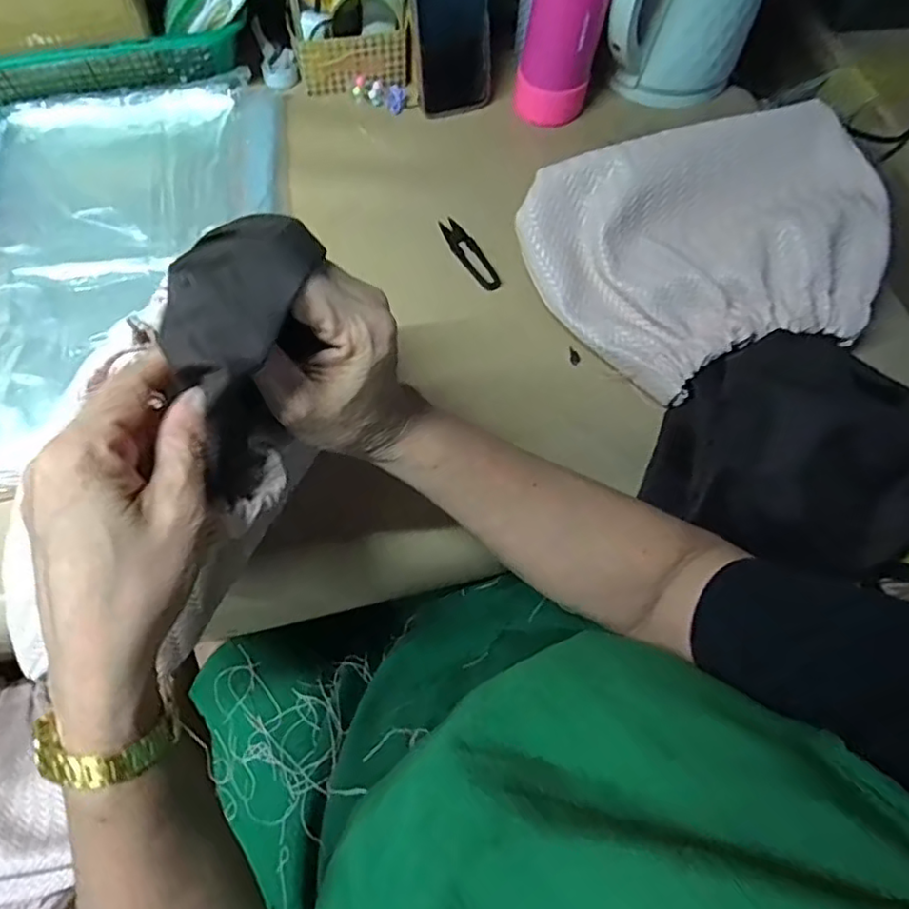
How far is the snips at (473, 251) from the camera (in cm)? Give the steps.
Edge pixels: (442, 220), (496, 290)
Physical span ≈ 8.6 cm
Apparent span = √((496 − 442)² + (290 − 220)²) = 88 px
Focal length ≈ 620 px
Distance = focal length × physical span ÷ apparent span = 620 × 8.6 ÷ 88 = 60.6 cm
